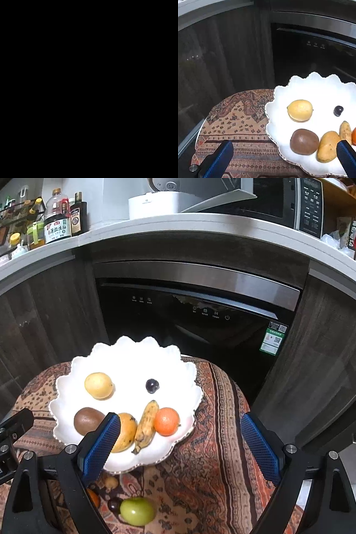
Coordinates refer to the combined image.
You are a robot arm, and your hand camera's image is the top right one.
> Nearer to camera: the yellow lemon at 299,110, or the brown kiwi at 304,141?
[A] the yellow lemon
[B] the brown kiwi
[B]
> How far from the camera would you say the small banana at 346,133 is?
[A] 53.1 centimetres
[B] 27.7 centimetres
[B]
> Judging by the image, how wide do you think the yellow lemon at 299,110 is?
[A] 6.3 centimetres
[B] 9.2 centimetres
[A]
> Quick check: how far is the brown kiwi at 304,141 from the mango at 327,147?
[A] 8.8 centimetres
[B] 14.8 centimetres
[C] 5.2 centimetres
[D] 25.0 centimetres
[C]
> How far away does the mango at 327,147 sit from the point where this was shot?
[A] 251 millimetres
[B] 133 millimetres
[A]
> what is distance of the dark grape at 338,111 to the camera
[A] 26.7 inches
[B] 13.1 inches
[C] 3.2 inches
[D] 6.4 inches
[B]
